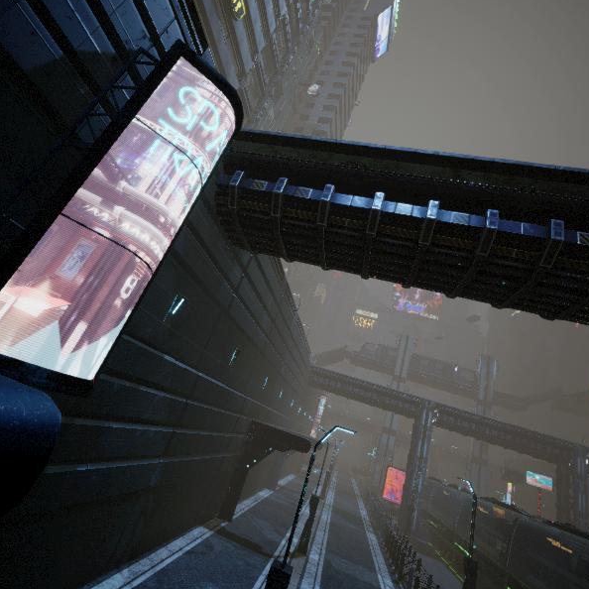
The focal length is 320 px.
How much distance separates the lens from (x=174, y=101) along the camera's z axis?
23.0ft

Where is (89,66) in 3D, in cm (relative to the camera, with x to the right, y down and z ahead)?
(-332, -369, 513)

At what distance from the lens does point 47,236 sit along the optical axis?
537cm

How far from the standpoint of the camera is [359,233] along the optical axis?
8.40 metres

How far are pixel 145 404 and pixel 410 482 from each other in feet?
100

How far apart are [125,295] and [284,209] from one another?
4.53 meters

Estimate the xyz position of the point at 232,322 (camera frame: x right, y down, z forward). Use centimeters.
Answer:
(-257, 117, 1325)

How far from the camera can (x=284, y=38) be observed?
3797 centimetres

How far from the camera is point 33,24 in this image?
14.1ft

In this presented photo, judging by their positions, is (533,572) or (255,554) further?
(533,572)

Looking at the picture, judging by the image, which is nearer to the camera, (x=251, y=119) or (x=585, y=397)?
(x=251, y=119)

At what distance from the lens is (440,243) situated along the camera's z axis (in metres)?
7.76

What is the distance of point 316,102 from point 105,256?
5585cm

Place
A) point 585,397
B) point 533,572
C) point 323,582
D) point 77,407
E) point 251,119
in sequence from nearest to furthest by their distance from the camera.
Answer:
point 77,407
point 323,582
point 533,572
point 251,119
point 585,397

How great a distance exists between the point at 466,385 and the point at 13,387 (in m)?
64.4

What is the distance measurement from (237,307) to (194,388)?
3.43m

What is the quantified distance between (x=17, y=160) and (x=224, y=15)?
25720 mm

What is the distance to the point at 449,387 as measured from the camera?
56794 millimetres

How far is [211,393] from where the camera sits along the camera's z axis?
12.5m

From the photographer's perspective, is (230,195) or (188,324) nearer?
(230,195)

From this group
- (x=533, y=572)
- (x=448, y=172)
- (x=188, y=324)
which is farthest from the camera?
(x=533, y=572)

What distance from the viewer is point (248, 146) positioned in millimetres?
9355

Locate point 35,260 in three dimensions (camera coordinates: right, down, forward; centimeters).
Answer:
(-427, -57, 529)
